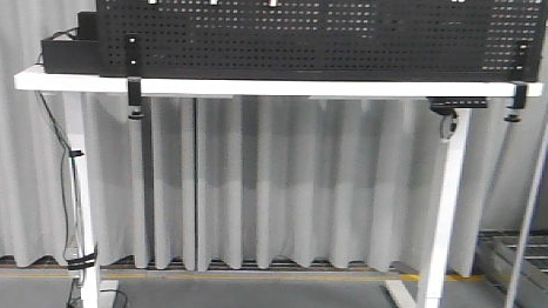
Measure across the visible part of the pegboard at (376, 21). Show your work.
Physical size ≈ 97.4 cm
Opposite edges: (99, 21), (545, 21)
Size in pixels = 545 − 99 = 446 px
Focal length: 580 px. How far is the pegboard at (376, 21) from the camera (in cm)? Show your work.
Depth = focal length × physical size ÷ size in pixels = 580 × 97.4 ÷ 446 = 126.7 cm
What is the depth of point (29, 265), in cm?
221.2
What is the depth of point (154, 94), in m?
1.289
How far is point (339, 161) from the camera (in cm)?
211.6
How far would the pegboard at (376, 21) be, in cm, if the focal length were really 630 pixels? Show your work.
Depth = focal length × physical size ÷ size in pixels = 630 × 97.4 ÷ 446 = 137.6 cm
